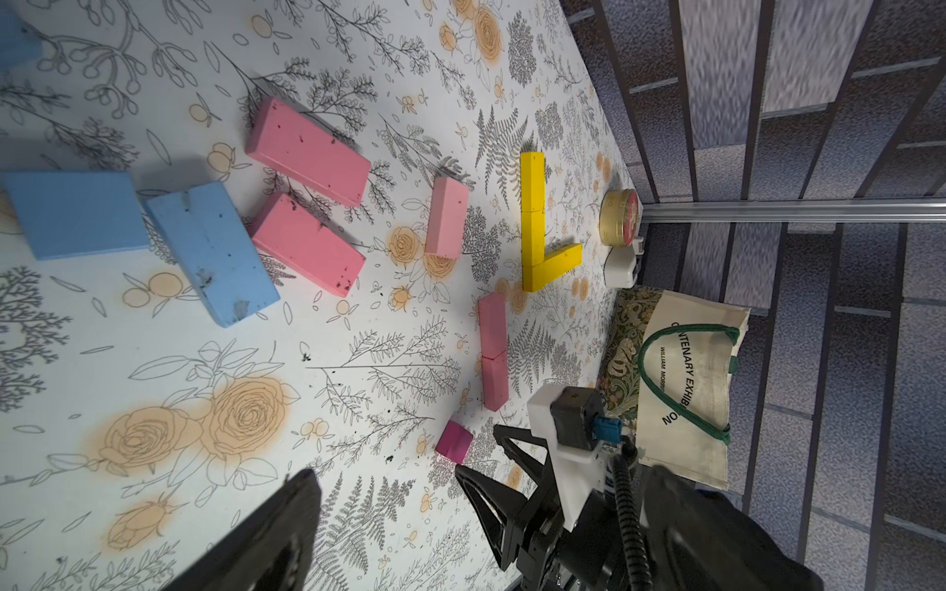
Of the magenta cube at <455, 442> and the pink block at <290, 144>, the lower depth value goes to the pink block.
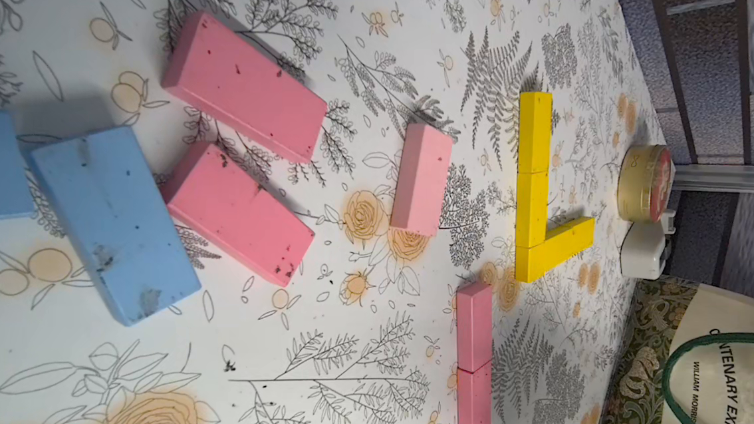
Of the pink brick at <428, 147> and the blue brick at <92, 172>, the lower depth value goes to the blue brick.
